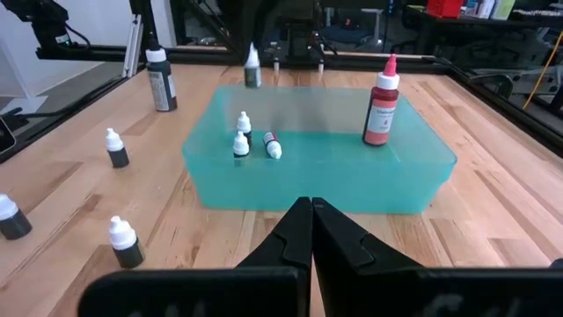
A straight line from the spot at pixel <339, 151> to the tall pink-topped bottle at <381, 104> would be eighty millimetres long.
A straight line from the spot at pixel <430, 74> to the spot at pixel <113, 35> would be three thousand two hundred ten millimetres long.
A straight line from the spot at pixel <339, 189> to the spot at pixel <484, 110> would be four hundred twenty-one millimetres long.
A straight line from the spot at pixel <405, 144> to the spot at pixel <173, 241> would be two hundred eighty-eight millimetres long.
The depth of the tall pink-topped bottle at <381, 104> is three hundred sixty-five millimetres.
